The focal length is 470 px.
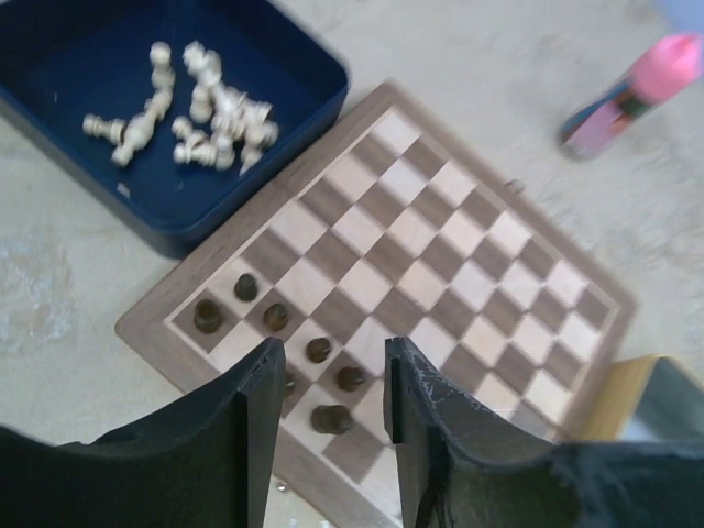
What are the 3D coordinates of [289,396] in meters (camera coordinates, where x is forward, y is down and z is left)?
(0.295, 0.082, 0.038)

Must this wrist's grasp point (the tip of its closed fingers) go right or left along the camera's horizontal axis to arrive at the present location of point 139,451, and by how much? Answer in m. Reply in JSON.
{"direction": "left", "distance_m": 0.024}

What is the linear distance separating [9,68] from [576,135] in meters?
0.458

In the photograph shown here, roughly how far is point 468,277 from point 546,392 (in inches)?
3.98

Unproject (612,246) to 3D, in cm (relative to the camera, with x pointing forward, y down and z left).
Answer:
(43.8, -1.6, -24.6)

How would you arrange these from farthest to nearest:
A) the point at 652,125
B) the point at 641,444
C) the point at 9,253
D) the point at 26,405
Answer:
the point at 652,125, the point at 9,253, the point at 26,405, the point at 641,444

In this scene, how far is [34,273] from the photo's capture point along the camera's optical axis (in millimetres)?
302

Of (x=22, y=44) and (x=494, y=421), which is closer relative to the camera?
(x=494, y=421)

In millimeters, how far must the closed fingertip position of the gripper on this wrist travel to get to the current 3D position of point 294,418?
162

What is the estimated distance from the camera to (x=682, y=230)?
18.54 inches

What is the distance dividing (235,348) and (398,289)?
0.118 meters

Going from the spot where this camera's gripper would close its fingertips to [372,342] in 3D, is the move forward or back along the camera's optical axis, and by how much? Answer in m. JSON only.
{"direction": "forward", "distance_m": 0.171}

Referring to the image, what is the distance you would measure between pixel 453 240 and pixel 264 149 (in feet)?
0.527

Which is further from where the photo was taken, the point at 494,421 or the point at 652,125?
the point at 652,125

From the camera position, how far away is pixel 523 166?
0.440 metres

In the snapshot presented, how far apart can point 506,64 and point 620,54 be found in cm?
17.0

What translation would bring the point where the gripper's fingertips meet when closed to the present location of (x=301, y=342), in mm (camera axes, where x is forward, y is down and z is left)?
(159, 24, 29)

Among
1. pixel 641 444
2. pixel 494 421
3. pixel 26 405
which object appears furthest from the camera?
pixel 26 405

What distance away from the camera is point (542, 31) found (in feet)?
1.683

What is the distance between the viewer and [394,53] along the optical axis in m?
0.443

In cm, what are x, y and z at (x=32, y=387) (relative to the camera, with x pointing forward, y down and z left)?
(28.2, 7.3, 18.9)

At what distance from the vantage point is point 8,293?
11.61 inches

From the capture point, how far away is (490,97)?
1.502 feet

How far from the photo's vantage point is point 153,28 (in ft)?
1.243

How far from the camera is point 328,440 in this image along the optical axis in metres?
0.293

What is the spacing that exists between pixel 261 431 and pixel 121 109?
0.320m

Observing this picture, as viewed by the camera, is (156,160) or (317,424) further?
(156,160)
